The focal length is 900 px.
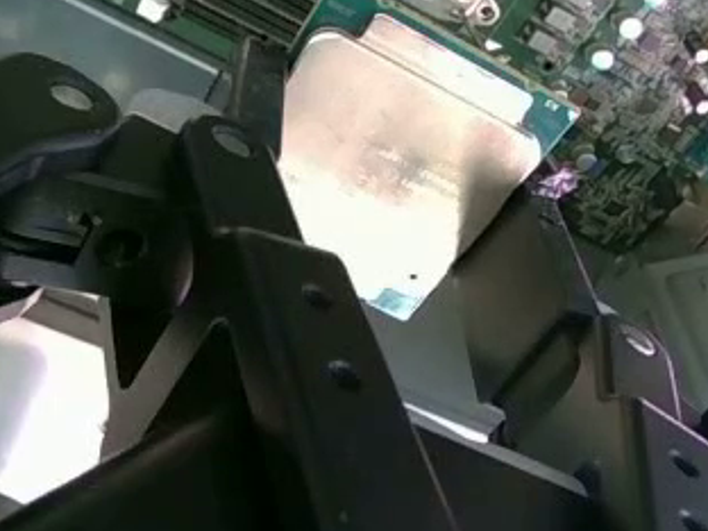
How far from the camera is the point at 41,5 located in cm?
29.8

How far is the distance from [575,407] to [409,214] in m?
0.053

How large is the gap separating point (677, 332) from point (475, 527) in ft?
0.804

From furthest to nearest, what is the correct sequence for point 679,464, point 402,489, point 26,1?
1. point 26,1
2. point 679,464
3. point 402,489

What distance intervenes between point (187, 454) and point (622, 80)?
30.2 cm

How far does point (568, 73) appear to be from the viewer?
1.102 feet

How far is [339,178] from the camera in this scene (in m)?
0.151

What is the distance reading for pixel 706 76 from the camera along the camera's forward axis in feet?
1.103

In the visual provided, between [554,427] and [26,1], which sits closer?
[554,427]

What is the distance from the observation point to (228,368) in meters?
0.084

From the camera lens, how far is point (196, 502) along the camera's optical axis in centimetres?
6.9

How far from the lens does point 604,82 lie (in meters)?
0.339

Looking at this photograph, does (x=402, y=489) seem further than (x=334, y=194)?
No

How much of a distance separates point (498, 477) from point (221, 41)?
10.46 inches

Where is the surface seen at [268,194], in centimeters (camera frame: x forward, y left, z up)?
(10.3, 1.0, 0.8)

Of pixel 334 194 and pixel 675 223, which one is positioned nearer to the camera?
pixel 334 194

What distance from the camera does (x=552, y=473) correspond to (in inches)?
3.72

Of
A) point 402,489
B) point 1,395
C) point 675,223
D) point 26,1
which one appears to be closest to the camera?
point 402,489

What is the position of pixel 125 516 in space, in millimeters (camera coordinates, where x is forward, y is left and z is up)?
(65, 17, -18)

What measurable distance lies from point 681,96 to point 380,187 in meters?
0.232

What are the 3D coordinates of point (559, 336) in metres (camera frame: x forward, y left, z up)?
(0.127, -0.028, -0.010)

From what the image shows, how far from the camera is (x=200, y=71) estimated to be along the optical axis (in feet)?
1.055
